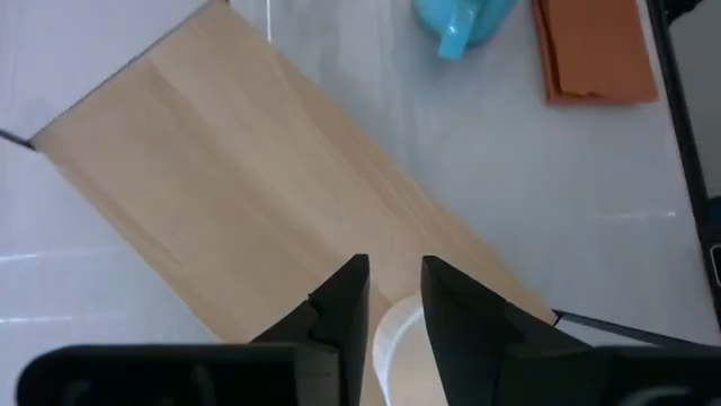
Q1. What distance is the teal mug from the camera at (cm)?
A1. 33.8

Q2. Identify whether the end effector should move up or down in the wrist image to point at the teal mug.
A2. up

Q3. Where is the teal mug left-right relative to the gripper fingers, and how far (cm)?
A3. right by 8.3

